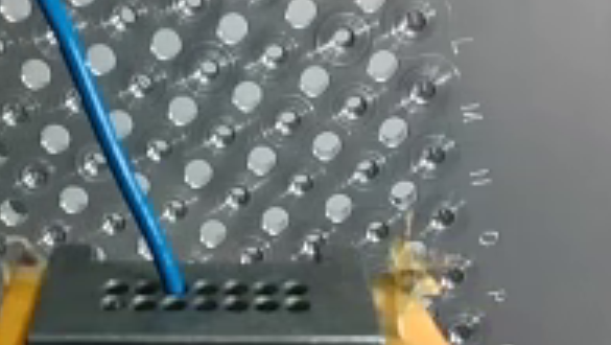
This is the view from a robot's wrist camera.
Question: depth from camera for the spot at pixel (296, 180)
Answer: 11.4 in.

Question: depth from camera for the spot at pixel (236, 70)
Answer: 11.0 in.

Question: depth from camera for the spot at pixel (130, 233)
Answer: 11.5 in.

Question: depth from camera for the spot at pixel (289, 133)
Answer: 11.2 in.

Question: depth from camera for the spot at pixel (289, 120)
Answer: 11.2 in.

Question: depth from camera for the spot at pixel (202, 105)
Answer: 11.1 in.

